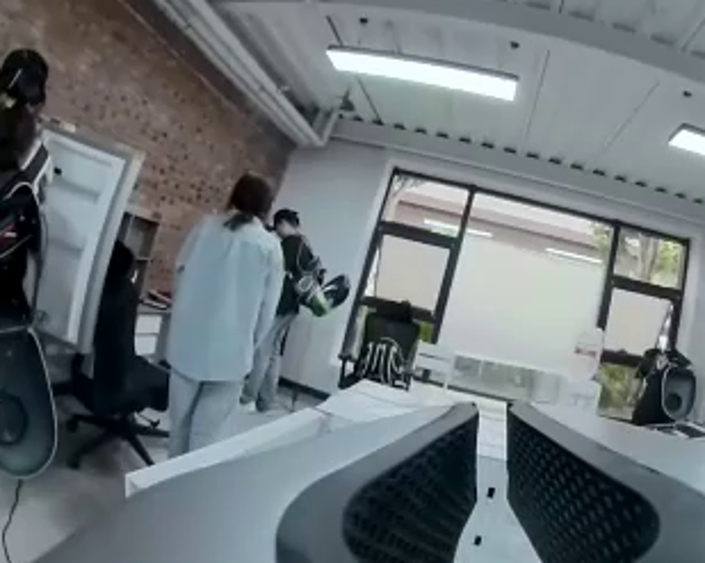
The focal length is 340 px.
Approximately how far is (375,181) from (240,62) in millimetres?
1813

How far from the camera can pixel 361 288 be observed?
12.843 ft

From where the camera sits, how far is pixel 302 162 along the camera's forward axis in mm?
4022

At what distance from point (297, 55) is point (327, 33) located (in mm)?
569

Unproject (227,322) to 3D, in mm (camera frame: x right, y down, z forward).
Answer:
(-511, 167, 1489)

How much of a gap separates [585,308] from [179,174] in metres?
4.019

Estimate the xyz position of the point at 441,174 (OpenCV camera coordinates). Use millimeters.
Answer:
(921, -1177, 3581)

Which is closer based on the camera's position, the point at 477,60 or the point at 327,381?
the point at 477,60

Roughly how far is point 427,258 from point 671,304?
287.0 centimetres

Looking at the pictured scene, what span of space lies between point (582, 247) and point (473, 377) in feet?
6.181

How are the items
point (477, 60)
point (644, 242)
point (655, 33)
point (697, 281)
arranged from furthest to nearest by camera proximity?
point (644, 242) > point (697, 281) > point (477, 60) > point (655, 33)

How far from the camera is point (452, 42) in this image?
189.9 centimetres

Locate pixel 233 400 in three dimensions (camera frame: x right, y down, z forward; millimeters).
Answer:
(-545, 523, 1619)

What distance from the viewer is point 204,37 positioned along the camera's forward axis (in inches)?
87.50

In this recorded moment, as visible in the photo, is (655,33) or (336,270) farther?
(336,270)

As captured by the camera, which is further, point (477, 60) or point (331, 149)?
point (331, 149)

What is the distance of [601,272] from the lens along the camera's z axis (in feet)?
9.920

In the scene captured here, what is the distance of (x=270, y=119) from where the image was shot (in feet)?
11.520

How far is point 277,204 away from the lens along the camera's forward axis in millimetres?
4075

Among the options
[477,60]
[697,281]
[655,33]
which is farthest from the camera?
[697,281]

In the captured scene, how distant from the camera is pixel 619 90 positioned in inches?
61.27

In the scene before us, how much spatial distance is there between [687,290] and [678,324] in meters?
0.414

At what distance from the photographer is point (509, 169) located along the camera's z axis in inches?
121.56
